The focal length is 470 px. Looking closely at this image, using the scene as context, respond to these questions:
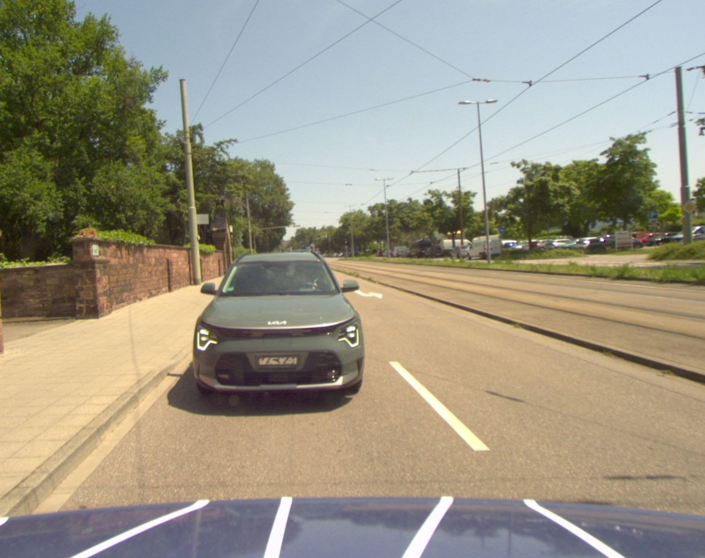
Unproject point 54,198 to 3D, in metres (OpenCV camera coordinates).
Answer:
(-15.26, -4.06, 22.15)

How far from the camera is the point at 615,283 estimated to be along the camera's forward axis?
1720 centimetres

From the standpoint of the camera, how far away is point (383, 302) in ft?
51.1

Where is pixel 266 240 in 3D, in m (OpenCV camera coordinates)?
(-14.33, -6.22, 74.94)

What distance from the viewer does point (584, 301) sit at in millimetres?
13432

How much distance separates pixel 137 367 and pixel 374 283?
17.9 m

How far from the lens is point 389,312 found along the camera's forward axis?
43.4 ft

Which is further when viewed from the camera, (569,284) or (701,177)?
(701,177)

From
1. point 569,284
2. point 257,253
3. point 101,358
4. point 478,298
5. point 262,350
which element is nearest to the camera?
point 262,350

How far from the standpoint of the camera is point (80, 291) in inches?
437

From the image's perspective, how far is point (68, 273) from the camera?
11409 millimetres

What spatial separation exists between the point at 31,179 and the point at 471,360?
75.3 feet

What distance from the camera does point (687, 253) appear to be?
27.8 m

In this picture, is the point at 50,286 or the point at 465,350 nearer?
the point at 465,350

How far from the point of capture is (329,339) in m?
4.58

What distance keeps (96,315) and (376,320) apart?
702cm

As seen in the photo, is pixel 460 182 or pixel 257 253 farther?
pixel 257 253

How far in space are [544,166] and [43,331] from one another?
43.7 meters

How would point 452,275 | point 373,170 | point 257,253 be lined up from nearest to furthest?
1. point 373,170
2. point 452,275
3. point 257,253

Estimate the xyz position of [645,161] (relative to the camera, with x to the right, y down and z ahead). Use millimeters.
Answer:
(22976, -9467, 41431)

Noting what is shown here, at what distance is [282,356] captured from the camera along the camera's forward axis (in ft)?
14.4

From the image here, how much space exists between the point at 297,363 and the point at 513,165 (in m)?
47.6

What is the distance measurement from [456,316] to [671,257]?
22.0 metres
